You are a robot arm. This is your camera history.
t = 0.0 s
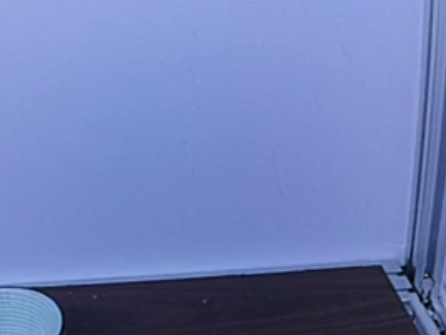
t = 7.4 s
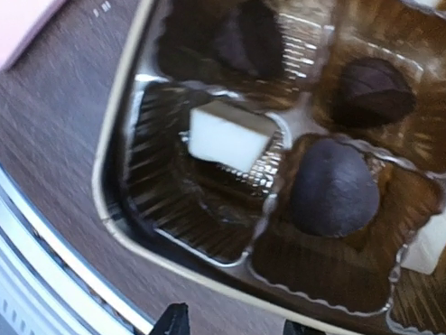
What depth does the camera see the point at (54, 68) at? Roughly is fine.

I'd say 15 centimetres.

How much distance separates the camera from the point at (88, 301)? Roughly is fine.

It's roughly 16 centimetres from the lens.

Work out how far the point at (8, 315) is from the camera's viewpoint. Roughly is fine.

That's 19 centimetres.

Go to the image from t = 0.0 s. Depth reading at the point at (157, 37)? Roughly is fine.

44 centimetres from the camera.

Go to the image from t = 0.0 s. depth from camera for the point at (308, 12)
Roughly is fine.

That's 44 centimetres.

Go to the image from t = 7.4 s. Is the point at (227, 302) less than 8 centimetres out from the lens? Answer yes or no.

No

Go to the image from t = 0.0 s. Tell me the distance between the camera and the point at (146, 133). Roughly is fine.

Looks like 47 centimetres.

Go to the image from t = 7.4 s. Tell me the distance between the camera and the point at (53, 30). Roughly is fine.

Approximately 15 centimetres.

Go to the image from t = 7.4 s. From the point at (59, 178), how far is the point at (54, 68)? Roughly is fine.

That's roughly 6 centimetres.

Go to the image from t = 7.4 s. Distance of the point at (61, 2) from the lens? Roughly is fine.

About 13 centimetres from the camera.

